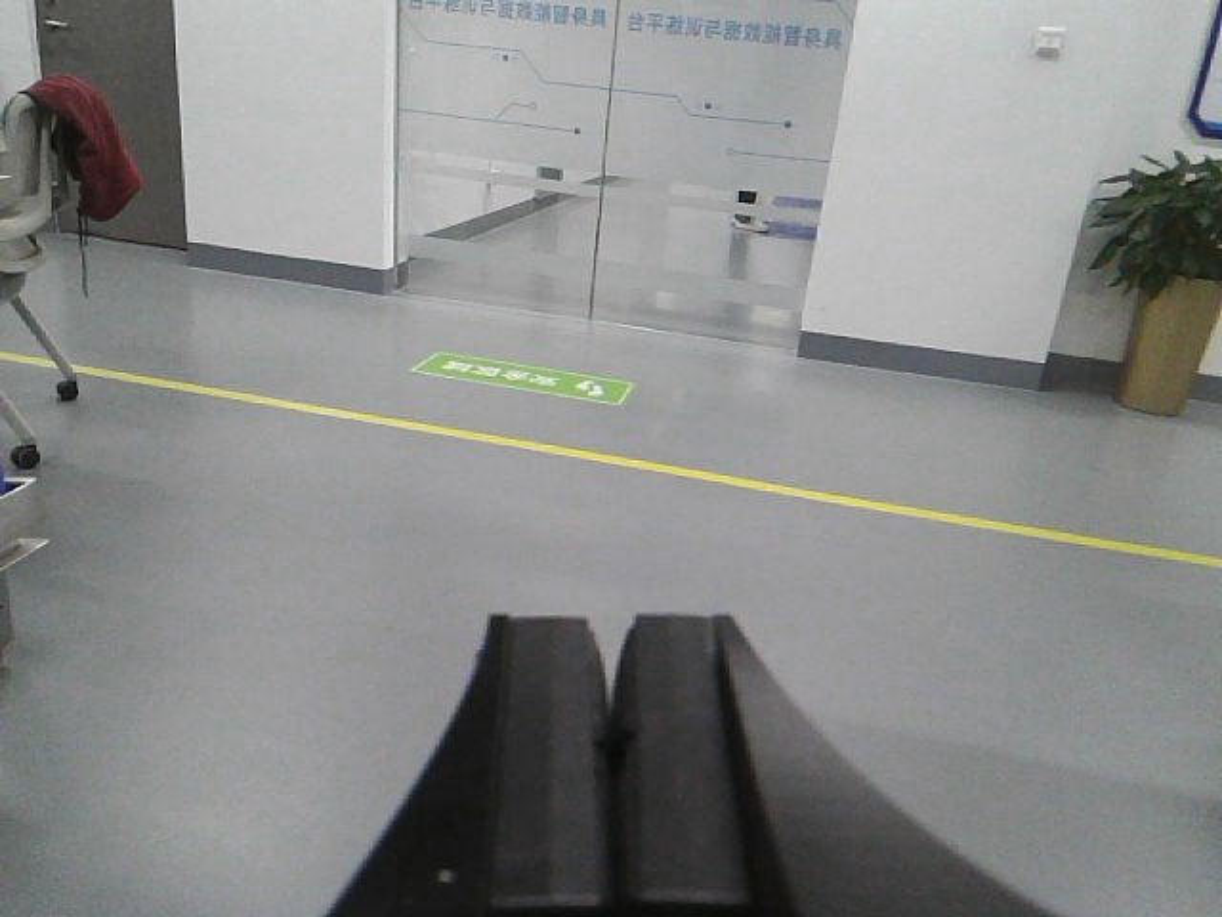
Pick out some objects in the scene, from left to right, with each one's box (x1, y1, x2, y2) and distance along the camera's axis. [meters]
gray office chair: [0, 94, 78, 470]; 1.980 m
dark red jacket: [25, 75, 143, 222]; 2.258 m
green potted plant: [1090, 151, 1222, 415]; 3.461 m

